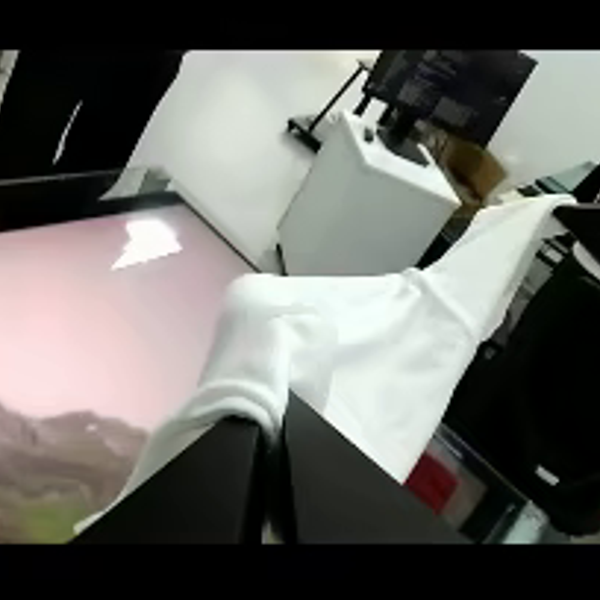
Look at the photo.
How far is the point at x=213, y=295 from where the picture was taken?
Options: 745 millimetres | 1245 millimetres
1245 millimetres
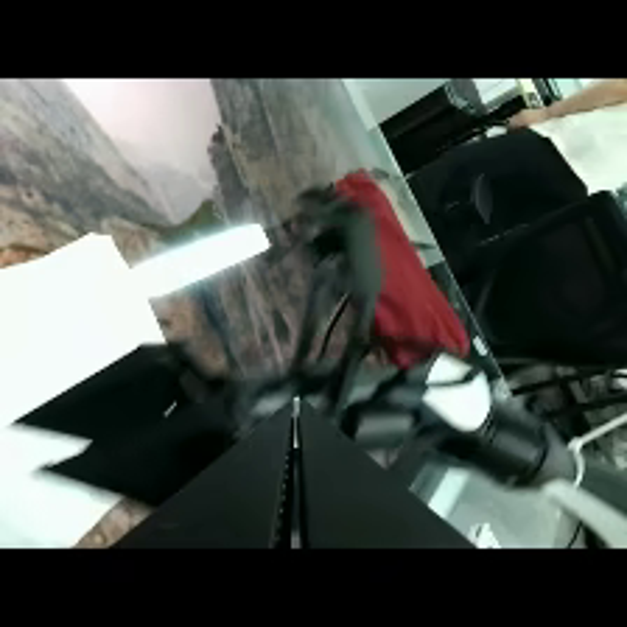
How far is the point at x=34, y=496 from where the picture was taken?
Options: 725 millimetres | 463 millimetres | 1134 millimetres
463 millimetres
